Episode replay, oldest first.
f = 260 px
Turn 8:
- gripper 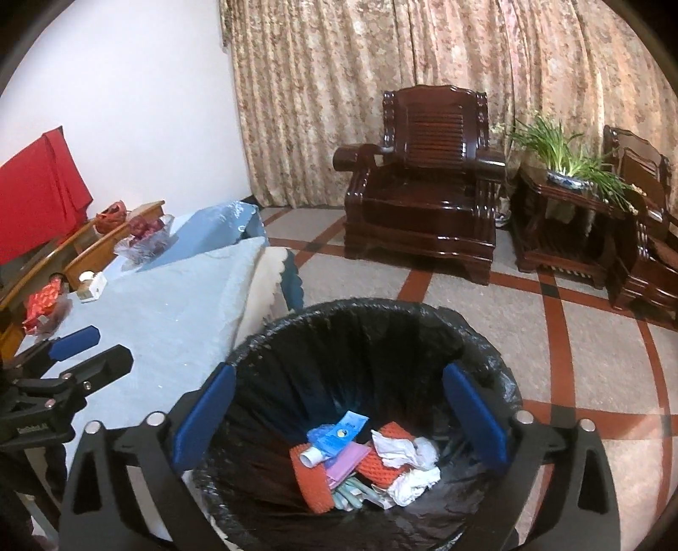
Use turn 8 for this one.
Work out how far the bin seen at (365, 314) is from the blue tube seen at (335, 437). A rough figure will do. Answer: 0.22 m
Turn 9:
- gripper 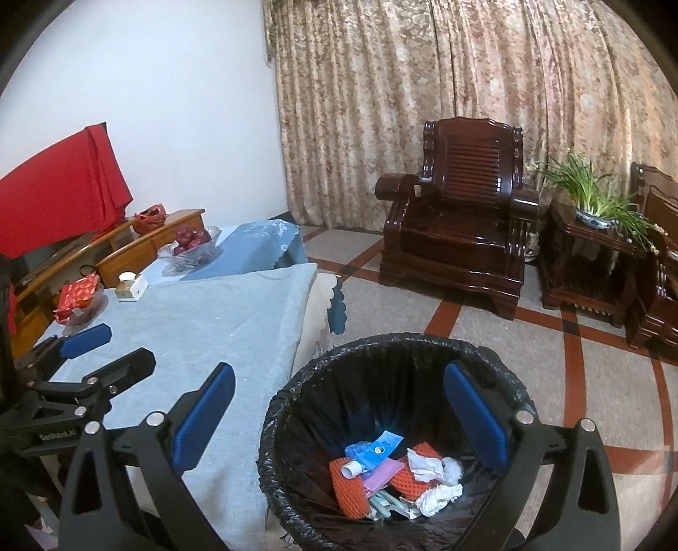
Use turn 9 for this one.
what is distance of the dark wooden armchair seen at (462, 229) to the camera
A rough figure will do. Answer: 1.27 m
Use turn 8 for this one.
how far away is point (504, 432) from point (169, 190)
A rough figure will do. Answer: 2.37 m
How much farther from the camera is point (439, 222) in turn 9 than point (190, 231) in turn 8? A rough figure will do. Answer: 0.52 m
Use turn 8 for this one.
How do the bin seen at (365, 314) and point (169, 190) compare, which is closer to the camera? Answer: the bin seen at (365, 314)
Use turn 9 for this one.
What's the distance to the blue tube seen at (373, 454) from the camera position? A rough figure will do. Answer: 0.41 m
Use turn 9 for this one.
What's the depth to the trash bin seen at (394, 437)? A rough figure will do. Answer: 0.44 m
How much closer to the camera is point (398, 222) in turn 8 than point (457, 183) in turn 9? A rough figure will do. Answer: 0.29 m
